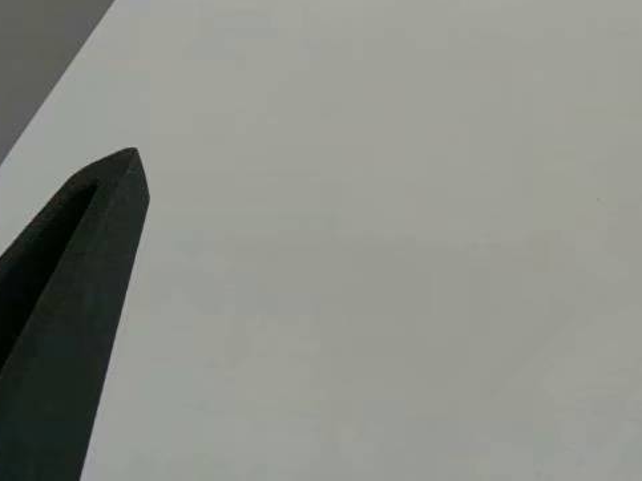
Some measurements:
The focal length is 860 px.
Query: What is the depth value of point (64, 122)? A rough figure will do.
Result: 51 centimetres
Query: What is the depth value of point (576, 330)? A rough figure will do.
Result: 38 centimetres
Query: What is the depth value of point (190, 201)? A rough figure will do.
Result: 45 centimetres
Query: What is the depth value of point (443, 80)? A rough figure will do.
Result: 53 centimetres
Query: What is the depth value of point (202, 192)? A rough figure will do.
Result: 46 centimetres
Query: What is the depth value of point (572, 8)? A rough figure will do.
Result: 60 centimetres
